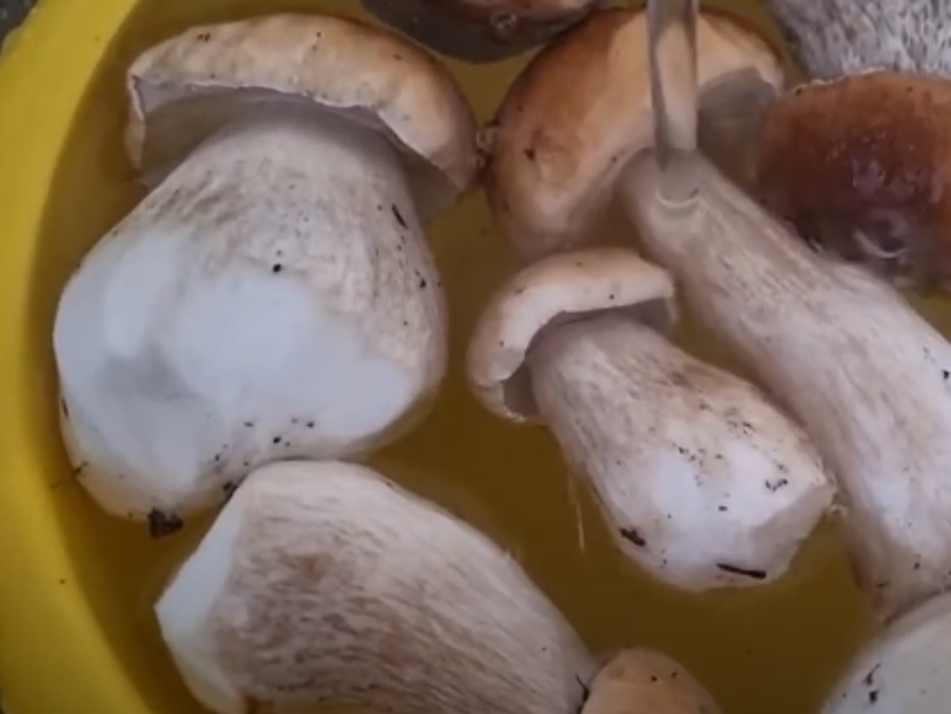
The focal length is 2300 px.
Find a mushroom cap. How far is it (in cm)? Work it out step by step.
Position in the image: (313, 78)
Endpoints: (131, 74), (473, 115)
Apparent size = sqrt((473 - 131)**2 + (115 - 74)**2) = 344 px
Actual size ~ 6.6 cm
Distance = focal length * actual size / apparent size = 2300 * 6.6 / 344 = 44.1 cm
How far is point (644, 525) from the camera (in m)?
0.43
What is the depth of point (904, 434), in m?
0.44
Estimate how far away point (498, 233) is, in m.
0.47
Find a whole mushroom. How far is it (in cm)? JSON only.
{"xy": [787, 318], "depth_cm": 45.9}
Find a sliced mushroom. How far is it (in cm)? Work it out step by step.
Position in the image: (263, 263)
Endpoints: (140, 518), (372, 30)
Apparent size = sqrt((372 - 140)**2 + (518 - 30)**2) = 540 px
Actual size ~ 10.2 cm
Distance = focal length * actual size / apparent size = 2300 * 10.2 / 540 = 43.4 cm
